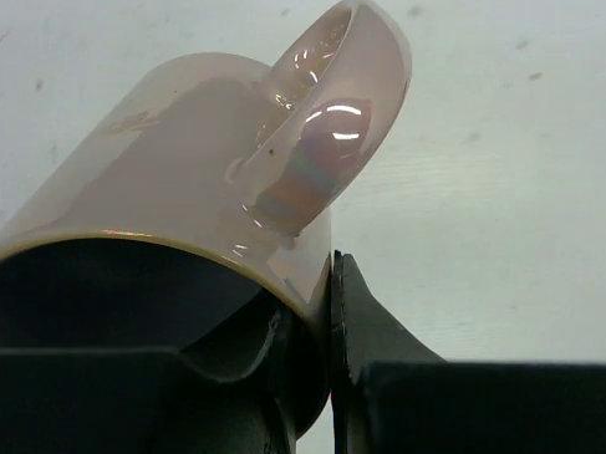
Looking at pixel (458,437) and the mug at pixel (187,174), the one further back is the mug at pixel (187,174).
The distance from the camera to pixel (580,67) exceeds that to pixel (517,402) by 0.33 meters.
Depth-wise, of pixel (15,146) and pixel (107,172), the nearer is pixel (107,172).
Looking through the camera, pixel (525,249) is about 0.37 meters away.
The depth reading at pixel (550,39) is 0.36 meters.
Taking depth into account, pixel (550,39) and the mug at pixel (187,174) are 0.36 meters apart.
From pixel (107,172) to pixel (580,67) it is 0.38 meters.
